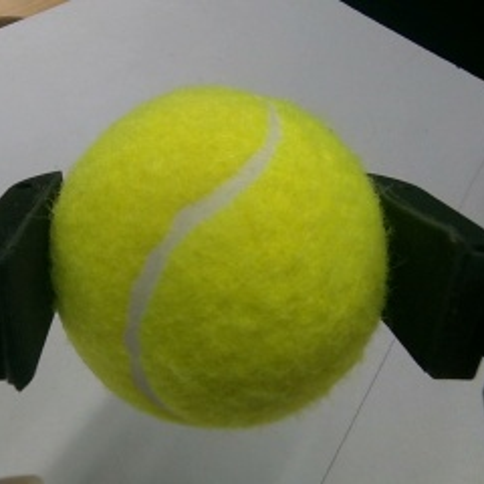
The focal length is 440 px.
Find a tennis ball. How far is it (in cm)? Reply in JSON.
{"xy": [218, 236], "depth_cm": 7.3}
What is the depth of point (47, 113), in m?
0.252
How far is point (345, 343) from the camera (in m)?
0.081
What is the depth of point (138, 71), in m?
0.290
